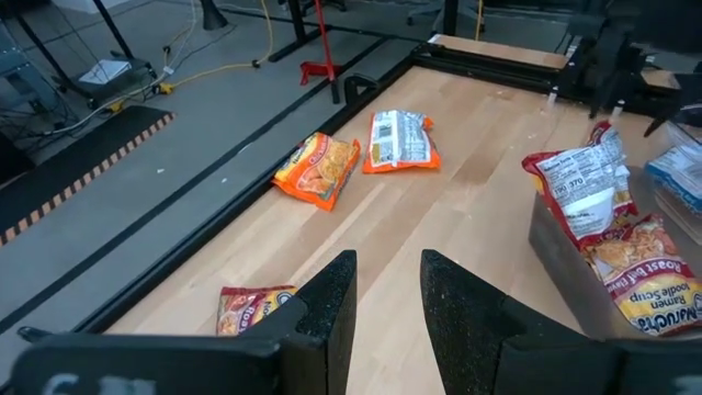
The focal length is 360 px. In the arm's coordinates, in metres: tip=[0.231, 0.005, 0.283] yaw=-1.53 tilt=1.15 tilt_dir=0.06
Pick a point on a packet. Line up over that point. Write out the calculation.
Packet: pixel (647, 273)
Going straight down, the gripper lands: below the image
Offset right in the image ≈ 0.267 m
Offset up in the image ≈ 0.133 m
Image right, in the arm's axes = (cos(yaw), sin(yaw)) = (cos(-1.53), sin(-1.53)) = (0.041, -0.999)
Image up, in the arm's axes = (-sin(yaw), cos(yaw)) = (0.999, 0.041)
Move = offset right × image right + offset up × image up = 0.267 × (0.041, -0.999) + 0.133 × (0.999, 0.041) = (0.144, -0.261) m
Target = tip + move = (0.231, 0.005) + (0.144, -0.261) = (0.375, -0.256) m
Distance to move = √(0.144² + (-0.261)²) = 0.298 m
Lined up already (within 0.02 m)? 0.298 ≥ 0.02, so no
